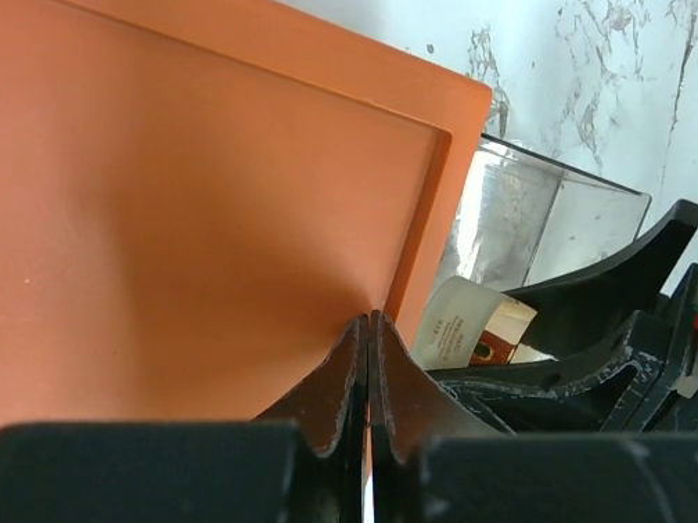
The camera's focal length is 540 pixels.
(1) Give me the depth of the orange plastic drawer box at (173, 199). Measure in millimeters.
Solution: Approx. 122 mm.
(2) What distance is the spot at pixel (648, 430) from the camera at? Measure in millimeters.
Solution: Approx. 182 mm.
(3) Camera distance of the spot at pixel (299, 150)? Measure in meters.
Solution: Approx. 0.128 m.
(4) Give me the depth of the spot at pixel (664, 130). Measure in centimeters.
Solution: Approx. 35.0 cm.
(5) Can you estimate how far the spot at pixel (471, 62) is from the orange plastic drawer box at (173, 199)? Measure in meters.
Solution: Approx. 0.223 m.
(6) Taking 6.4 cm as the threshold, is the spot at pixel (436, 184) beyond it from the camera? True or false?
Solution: True.
